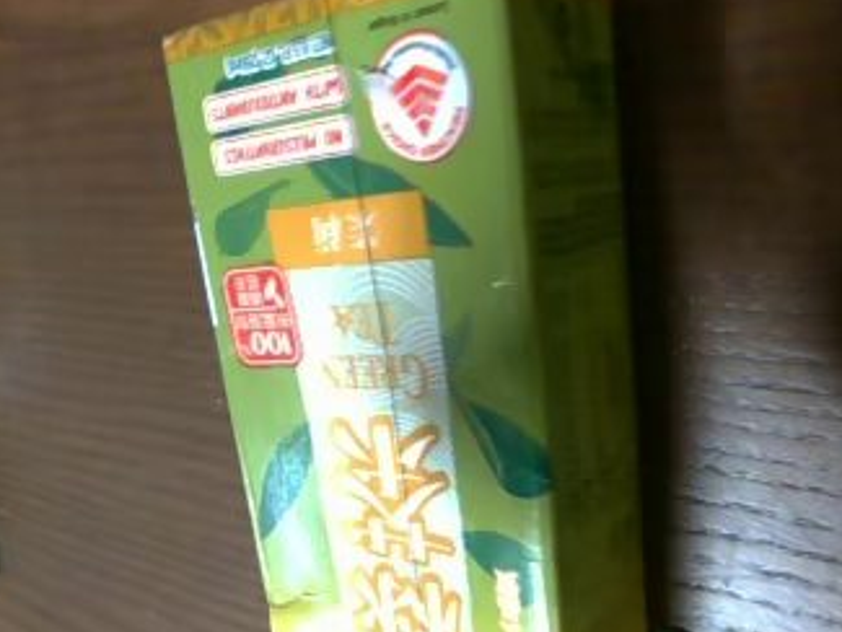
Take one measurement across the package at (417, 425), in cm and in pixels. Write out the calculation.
Real span ≈ 6.1 cm
Edge pixels: (241, 457), (631, 388)
Apparent span = sqrt((631 - 241)^2 + (457 - 388)^2) = 396 px
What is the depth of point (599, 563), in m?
0.121
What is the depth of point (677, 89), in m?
0.122
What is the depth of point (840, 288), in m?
0.117
